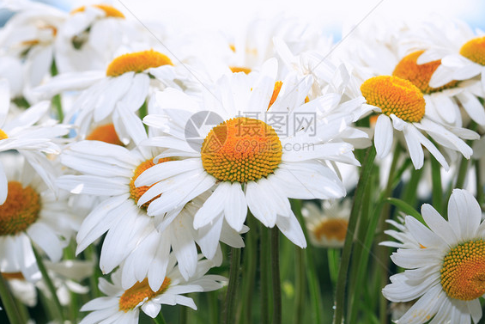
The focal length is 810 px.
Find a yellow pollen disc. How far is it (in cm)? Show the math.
Location: (241, 150)
Edge pixels: (201, 155), (281, 146)
Apparent span = sqrt((281 - 201)^2 + (155 - 146)^2) = 81 px
Physical span: about 2.5 cm
Depth = focal length * physical span / apparent span = 810 * 2.5 / 81 = 25.0 cm
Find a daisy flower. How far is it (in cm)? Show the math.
Location: (249, 150)
Edge pixels: (136, 180), (366, 109)
Apparent span = sqrt((366 - 136)^2 + (180 - 109)^2) = 241 px
Physical span: about 7.4 cm
Depth = focal length * physical span / apparent span = 810 * 7.4 / 241 = 24.9 cm
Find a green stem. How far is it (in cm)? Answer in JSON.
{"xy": [346, 259], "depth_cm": 27.3}
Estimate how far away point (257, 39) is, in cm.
34.6
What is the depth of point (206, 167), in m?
0.249
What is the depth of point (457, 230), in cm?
26.4
